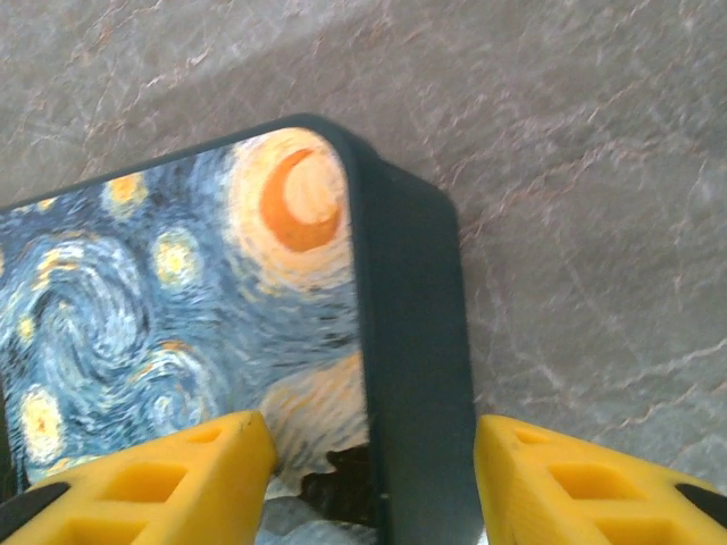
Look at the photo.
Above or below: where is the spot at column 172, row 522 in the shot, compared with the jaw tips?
Below
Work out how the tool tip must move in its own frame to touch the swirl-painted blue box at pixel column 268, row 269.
2.1 cm to the left / 3.3 cm up / 1.3 cm forward
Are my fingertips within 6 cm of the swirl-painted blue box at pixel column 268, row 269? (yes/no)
Yes
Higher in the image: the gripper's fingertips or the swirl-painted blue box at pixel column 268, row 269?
The swirl-painted blue box at pixel column 268, row 269
